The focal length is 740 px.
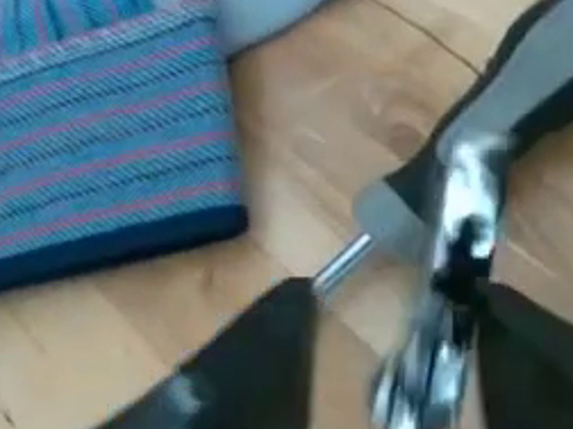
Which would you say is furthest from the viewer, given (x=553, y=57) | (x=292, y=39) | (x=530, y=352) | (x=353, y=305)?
(x=292, y=39)

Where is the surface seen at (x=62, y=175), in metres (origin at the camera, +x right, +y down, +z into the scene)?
(-0.068, -0.012, 0.228)

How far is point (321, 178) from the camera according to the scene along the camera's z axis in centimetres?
21.3

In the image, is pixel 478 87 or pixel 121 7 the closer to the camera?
pixel 478 87

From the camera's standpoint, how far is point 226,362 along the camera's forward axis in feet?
0.251

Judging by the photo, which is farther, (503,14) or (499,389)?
(503,14)

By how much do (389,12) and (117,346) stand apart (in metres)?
0.130

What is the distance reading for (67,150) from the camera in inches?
9.00

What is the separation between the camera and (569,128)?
19.1 cm

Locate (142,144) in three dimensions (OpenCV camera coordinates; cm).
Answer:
(-4.3, -2.1, 22.0)

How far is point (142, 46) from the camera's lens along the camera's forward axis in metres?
0.226

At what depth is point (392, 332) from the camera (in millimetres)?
191

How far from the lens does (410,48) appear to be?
0.214m

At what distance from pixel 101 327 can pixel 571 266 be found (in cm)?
13.8

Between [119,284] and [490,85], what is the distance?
0.414 feet

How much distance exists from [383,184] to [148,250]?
0.075 m

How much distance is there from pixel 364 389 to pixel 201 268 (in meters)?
0.061

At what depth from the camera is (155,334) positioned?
0.220 metres

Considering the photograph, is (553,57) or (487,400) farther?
(553,57)

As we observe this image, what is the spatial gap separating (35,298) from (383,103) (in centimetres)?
12.8

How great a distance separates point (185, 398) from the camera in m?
0.069

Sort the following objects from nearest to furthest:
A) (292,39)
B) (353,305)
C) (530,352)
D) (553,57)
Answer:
1. (530,352)
2. (553,57)
3. (353,305)
4. (292,39)

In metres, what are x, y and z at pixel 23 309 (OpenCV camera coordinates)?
(-0.084, 0.030, 0.242)
